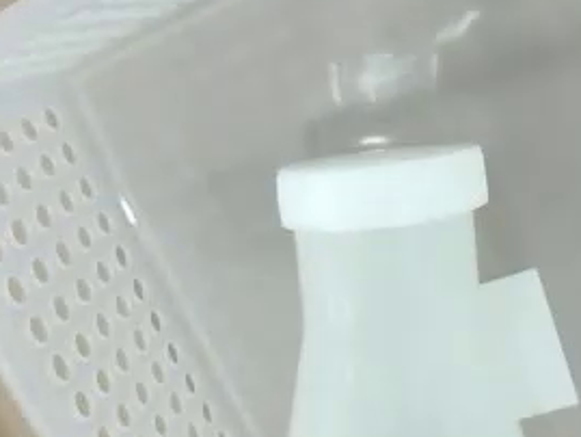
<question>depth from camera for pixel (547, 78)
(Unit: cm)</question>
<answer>21</answer>
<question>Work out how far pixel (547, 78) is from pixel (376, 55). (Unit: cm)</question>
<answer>5</answer>
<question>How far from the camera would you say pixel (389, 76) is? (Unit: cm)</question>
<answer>22</answer>
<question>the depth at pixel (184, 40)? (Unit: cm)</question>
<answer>23</answer>
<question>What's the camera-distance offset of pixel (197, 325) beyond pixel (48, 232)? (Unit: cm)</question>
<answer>4</answer>
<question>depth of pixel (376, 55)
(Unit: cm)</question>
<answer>22</answer>
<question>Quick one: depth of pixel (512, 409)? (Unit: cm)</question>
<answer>25</answer>
